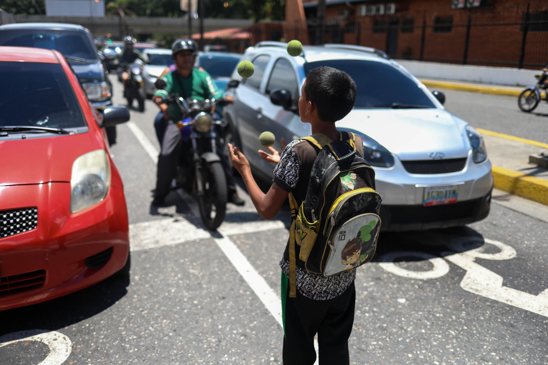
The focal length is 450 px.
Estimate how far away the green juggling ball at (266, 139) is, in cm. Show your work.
Edges: (266, 131), (266, 147)
Physical size: about 7.1 cm
Size in the image = 147 - 131 = 16 px
Depth = focal length * physical size / size in the image = 450 * 7.1 / 16 = 199.7 cm
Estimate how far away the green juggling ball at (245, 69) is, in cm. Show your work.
Edges: (236, 69), (254, 69)
Physical size: about 7.9 cm
Size in the image = 254 - 236 = 18 px
Depth = focal length * physical size / size in the image = 450 * 7.9 / 18 = 197.5 cm
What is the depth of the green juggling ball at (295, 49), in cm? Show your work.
Edges: (294, 39), (294, 56)
Physical size: about 7.9 cm
Size in the image = 56 - 39 = 17 px
Depth = focal length * physical size / size in the image = 450 * 7.9 / 17 = 209.1 cm
